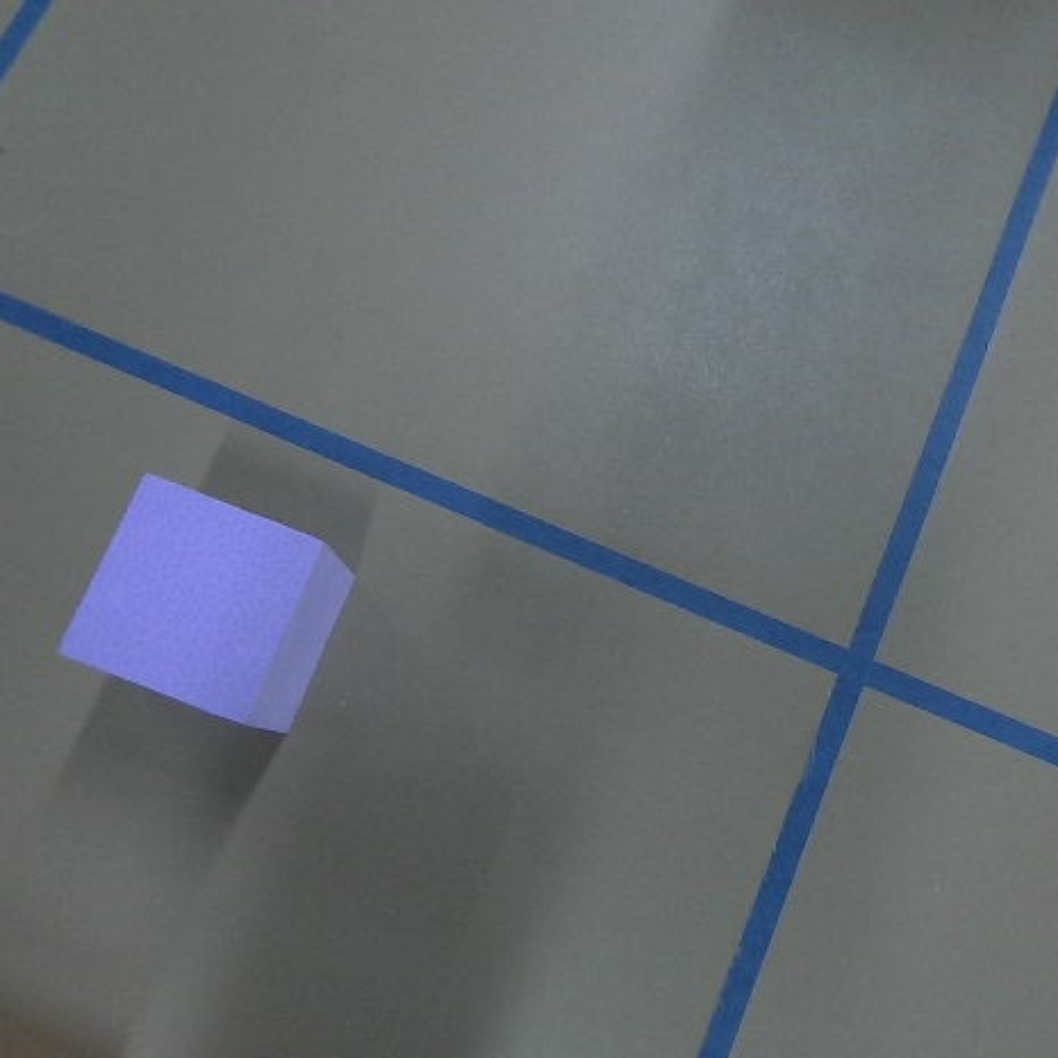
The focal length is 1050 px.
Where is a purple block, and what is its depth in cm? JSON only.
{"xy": [210, 604], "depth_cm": 32.1}
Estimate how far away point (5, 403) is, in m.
0.391
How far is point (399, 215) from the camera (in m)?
0.415
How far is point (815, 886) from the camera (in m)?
0.370
